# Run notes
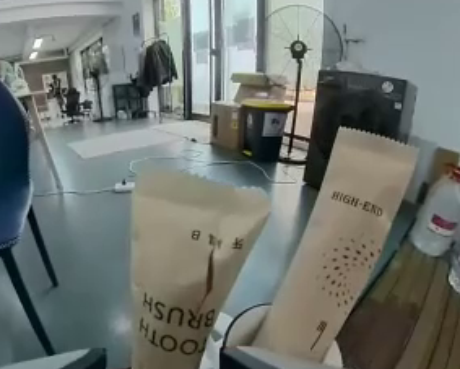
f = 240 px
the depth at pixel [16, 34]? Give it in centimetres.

It's 404 centimetres away.

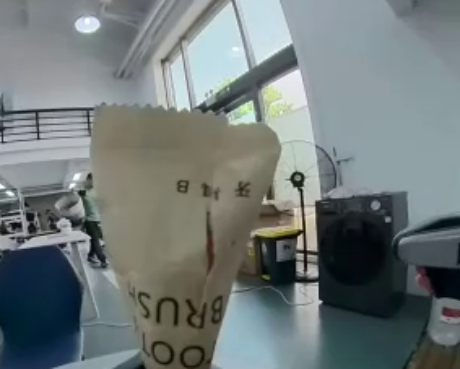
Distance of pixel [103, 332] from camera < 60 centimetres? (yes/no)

No.

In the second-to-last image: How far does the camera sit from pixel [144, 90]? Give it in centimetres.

I'd say 436 centimetres.

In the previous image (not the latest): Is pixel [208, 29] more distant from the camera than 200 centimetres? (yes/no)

Yes.

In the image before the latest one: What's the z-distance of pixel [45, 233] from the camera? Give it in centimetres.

I'd say 108 centimetres.

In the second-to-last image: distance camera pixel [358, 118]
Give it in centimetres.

Maybe 161 centimetres.

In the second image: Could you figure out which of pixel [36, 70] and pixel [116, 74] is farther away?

Pixel [116, 74] lies farther out.

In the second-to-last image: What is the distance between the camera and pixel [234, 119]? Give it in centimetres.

Depth: 263 centimetres.

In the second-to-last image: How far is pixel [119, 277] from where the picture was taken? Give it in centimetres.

Its depth is about 89 centimetres.

